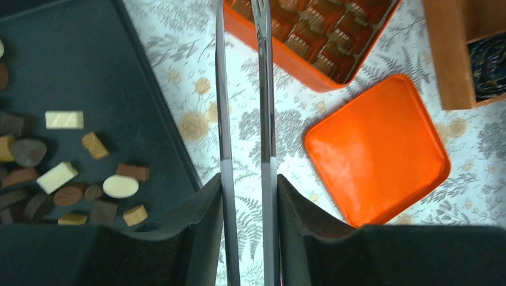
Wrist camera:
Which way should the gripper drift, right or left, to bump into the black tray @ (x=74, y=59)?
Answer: left
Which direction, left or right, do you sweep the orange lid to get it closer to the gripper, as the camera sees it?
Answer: left
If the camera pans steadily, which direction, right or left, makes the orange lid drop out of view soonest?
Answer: left
